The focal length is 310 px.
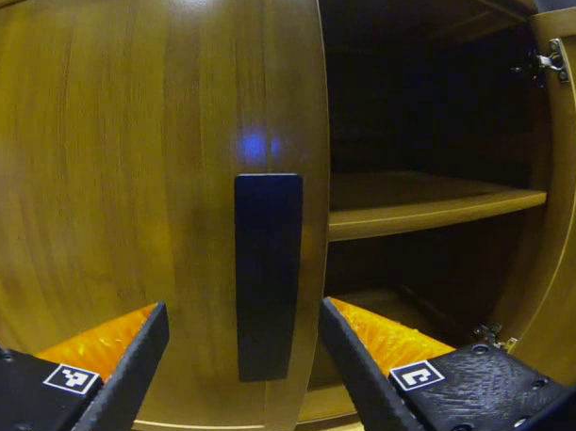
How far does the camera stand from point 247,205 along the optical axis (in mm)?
130

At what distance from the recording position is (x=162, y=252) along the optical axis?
0.506ft

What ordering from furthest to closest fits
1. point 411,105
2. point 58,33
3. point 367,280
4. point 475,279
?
1. point 367,280
2. point 411,105
3. point 475,279
4. point 58,33

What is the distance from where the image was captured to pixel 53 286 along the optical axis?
0.14 metres

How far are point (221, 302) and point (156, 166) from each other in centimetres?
9.7

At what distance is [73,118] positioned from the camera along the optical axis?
0.12 metres

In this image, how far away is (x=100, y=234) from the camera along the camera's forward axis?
5.64 inches

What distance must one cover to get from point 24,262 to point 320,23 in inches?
9.68

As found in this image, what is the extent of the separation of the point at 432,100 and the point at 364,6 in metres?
0.23

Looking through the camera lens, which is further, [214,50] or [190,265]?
[190,265]

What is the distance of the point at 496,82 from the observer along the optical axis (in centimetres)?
26.1

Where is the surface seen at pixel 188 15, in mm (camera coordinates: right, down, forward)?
(-50, -120, 120)

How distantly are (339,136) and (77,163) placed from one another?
430mm

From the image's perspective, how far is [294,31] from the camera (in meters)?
0.14

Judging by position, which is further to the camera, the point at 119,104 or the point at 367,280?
the point at 367,280

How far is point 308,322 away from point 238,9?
21.0 cm

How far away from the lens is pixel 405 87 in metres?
0.46

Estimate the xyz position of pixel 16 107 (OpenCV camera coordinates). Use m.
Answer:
(-0.153, -0.064, 0.108)

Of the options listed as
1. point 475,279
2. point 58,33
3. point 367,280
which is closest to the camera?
point 58,33

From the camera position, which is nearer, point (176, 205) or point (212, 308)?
point (176, 205)

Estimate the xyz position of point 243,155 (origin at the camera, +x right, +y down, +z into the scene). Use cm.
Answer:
(-2.2, -3.4, 14.9)

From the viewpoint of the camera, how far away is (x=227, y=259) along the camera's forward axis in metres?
0.16

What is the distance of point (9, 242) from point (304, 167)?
0.19 meters
